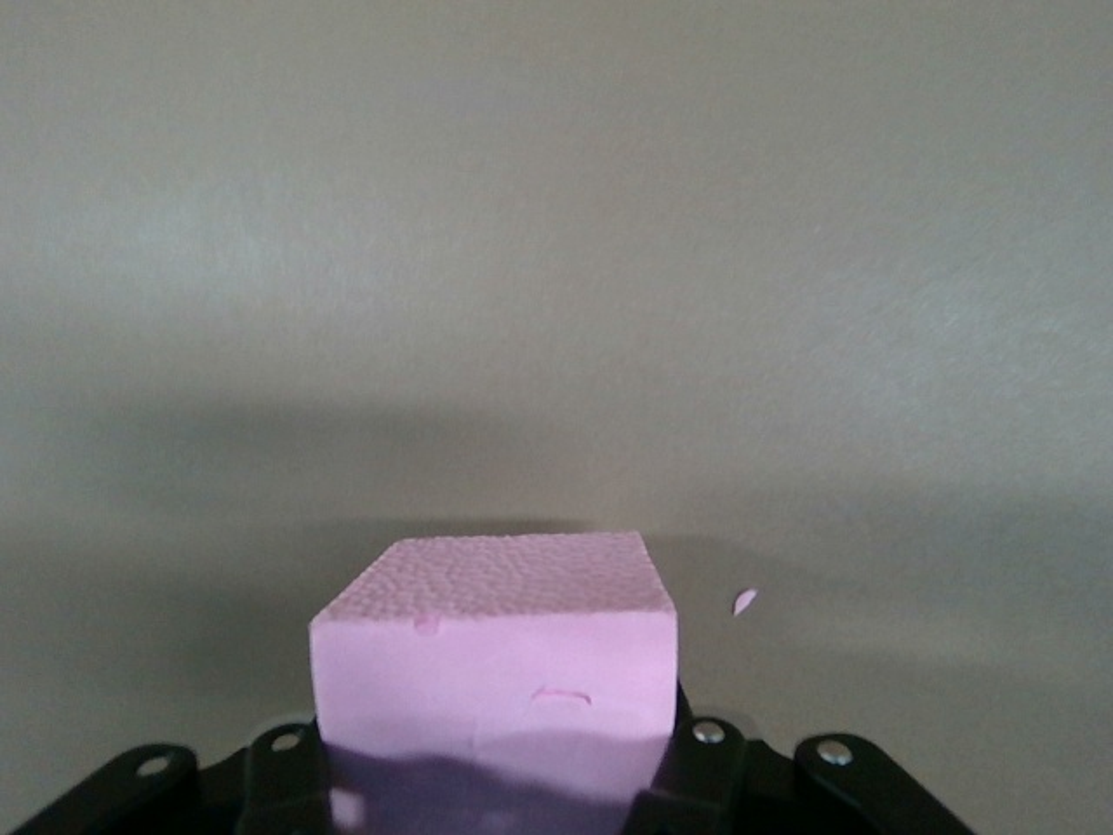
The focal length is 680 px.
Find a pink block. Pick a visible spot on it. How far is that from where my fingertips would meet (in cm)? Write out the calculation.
Where the fingertips would meet: at (516, 665), depth ~ 16.4 cm
Pink block: at (508, 656), depth ~ 10.6 cm
Ahead = object depth - fingertip depth = 10.6 - 16.4 = -5.8 cm
Right of the fingertips ~ 0.3 cm
Down from the fingertips ~ -2.2 cm
Total distance = sqrt(ahead**2 + right**2 + down**2) = sqrt((-5.8)**2 + 0.3**2 + (-2.2)**2) = 6.2 cm
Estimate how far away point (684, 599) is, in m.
0.199
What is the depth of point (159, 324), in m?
0.214
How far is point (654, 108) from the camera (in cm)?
19.5
